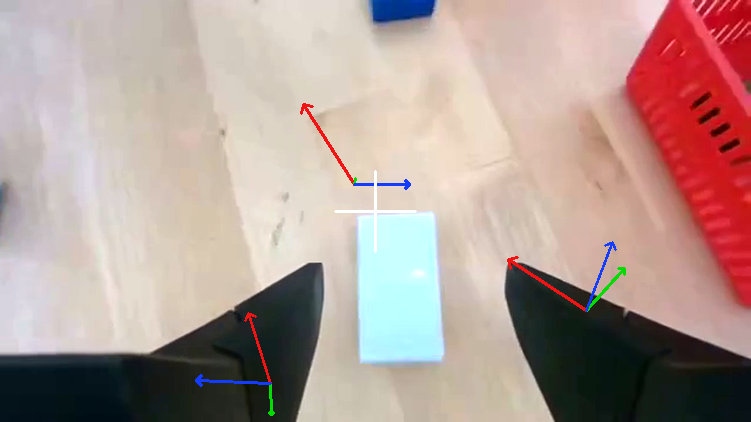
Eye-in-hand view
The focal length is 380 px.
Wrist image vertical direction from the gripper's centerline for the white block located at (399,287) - Down
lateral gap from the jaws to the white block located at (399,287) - 2mm left
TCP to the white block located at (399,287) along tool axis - 41mm
